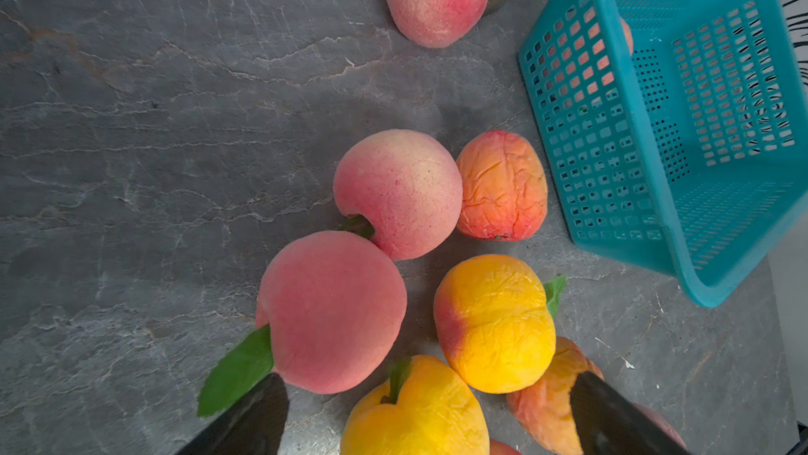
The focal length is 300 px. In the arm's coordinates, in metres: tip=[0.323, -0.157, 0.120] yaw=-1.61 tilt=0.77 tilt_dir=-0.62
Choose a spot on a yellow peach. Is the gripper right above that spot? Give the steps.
Yellow peach: pixel (415, 423)
Going straight down, the gripper lands at: (380, 349)
Gap right in the image ≈ 0.019 m
Gap up in the image ≈ -0.034 m
Image right, in the arm's axes = (cos(yaw), sin(yaw)) = (cos(-1.61), sin(-1.61)) = (-0.039, -0.999)
Image up, in the arm's axes = (-sin(yaw), cos(yaw)) = (0.999, -0.039)
Move = gap right · image right + gap up · image up = 0.019 · (-0.039, -0.999) + (-0.034) · (0.999, -0.039) = (-0.035, -0.018) m
Target = tip + move = (0.323, -0.157) + (-0.035, -0.018) = (0.288, -0.175) m
Distance to move = √((-0.035)² + (-0.018)²) = 0.039 m
Lined up (within 0.02 m)? 0.039 ≥ 0.02, so no
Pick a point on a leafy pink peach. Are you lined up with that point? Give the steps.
Leafy pink peach: pixel (331, 311)
Going straight down, the gripper lands at: (380, 349)
Gap right in the image ≈ -0.023 m
Gap up in the image ≈ 0.018 m
Image right, in the arm's axes = (cos(yaw), sin(yaw)) = (cos(-1.61), sin(-1.61)) = (-0.039, -0.999)
Image up, in the arm's axes = (-sin(yaw), cos(yaw)) = (0.999, -0.039)
Move = gap right · image right + gap up · image up = -0.023 · (-0.039, -0.999) + 0.018 · (0.999, -0.039) = (0.019, 0.022) m
Target = tip + move = (0.323, -0.157) + (0.019, 0.022) = (0.342, -0.135) m
Distance to move = √(0.019² + 0.022²) = 0.029 m
Lined up (within 0.02 m)? 0.029 ≥ 0.02, so no
